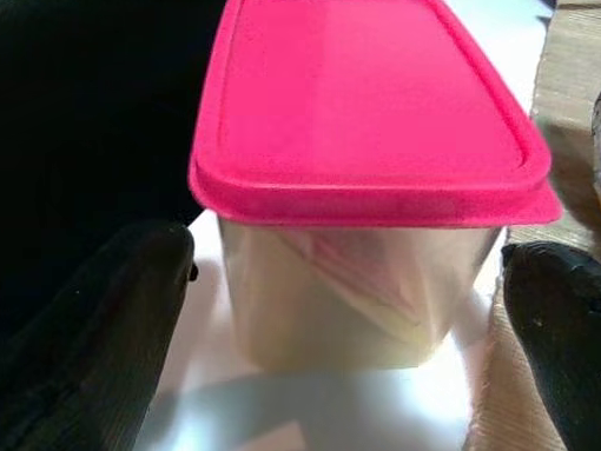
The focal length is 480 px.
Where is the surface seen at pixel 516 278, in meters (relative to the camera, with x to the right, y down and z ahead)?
(0.044, 0.011, 0.097)

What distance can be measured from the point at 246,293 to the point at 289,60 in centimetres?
5.6

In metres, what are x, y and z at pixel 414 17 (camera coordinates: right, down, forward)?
(0.032, -0.059, 0.131)

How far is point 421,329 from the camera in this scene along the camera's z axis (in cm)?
11.2

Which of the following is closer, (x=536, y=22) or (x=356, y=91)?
(x=356, y=91)

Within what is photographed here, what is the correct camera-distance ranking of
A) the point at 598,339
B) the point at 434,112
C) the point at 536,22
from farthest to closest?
the point at 536,22, the point at 434,112, the point at 598,339

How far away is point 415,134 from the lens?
90 mm

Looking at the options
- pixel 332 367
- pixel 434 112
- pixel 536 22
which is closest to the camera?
pixel 434 112

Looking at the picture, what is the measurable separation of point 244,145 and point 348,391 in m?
0.065

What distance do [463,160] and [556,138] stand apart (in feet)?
0.447

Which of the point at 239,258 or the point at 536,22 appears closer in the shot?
the point at 239,258

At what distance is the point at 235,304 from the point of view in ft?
0.379

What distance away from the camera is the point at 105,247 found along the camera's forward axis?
0.079 metres

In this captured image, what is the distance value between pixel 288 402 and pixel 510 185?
0.230ft

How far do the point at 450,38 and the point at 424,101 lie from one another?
3.6cm

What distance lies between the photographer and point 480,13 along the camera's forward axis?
0.993ft

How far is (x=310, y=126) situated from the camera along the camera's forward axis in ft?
0.300

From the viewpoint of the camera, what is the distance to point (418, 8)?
13.5 centimetres

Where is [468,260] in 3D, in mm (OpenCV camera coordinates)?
(37, 8, 103)

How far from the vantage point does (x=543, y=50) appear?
0.857ft

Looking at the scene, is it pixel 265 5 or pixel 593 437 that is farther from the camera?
pixel 265 5

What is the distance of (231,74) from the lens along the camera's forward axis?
4.17 inches

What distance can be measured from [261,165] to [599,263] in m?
0.061
